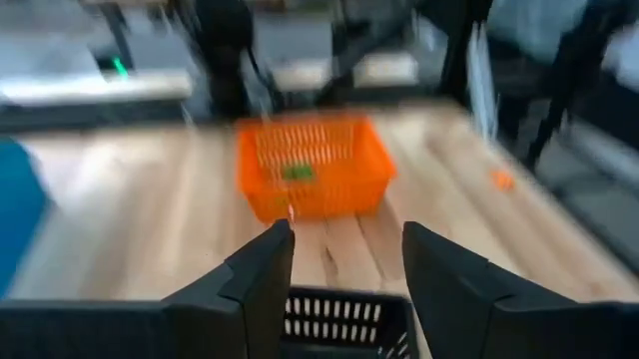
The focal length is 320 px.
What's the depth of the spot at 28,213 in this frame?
31 centimeters

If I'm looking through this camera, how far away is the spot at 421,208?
35 centimeters

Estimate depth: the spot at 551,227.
34 centimeters

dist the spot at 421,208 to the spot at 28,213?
40 centimeters

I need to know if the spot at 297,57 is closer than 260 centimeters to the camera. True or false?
true

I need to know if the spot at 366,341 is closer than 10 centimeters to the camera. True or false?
false

